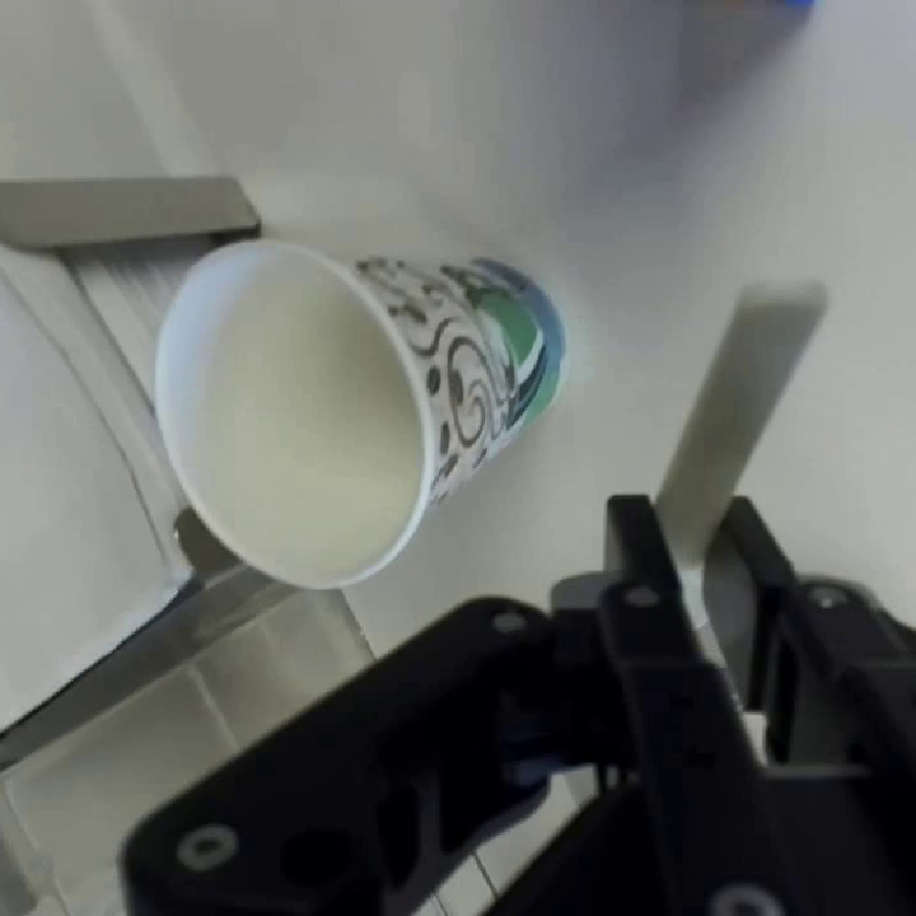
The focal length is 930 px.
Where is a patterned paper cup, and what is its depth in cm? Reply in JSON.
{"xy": [355, 373], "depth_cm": 24.5}
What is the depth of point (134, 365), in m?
0.285
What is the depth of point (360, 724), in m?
0.100
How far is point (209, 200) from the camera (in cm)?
34.9
